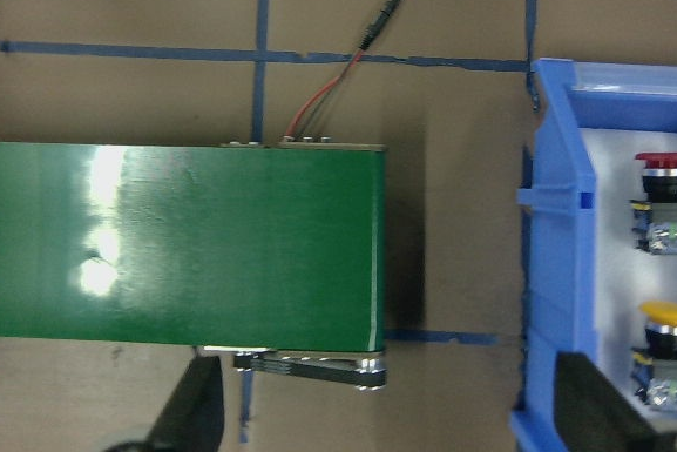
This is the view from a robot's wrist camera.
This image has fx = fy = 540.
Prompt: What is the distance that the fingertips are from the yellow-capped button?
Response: About 343 mm.

